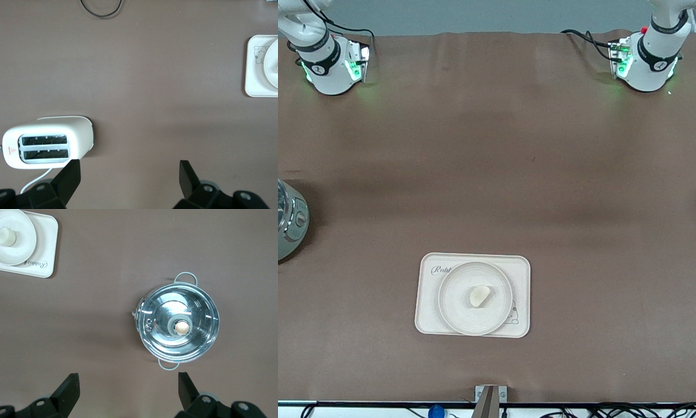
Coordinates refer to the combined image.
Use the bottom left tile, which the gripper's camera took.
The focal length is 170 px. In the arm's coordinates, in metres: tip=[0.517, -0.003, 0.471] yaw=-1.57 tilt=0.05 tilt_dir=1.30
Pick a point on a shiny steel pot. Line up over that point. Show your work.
Shiny steel pot: at (178, 323)
Spot straight below the gripper: (141, 321)
Offset right in the picture: about 0.101 m
Offset up in the picture: about 0.004 m
Picture right, in the arm's axes = (cos(yaw), sin(yaw)) = (cos(-1.57), sin(-1.57)) = (0.001, -1.000)
Picture up, in the arm's axes = (-sin(yaw), cos(yaw)) = (1.000, 0.001)
Move = offset right * picture right + offset up * picture up = 0.101 * (0.001, -1.000) + 0.004 * (1.000, 0.001) = (0.004, -0.101) m
Target = tip + move = (0.517, -0.003) + (0.004, -0.101) = (0.521, -0.104) m
Length of the move = sqrt(0.004^2 + (-0.101)^2) = 0.101 m
Lined up before the move (within 0.02 m)? 0.101 >= 0.02, so no
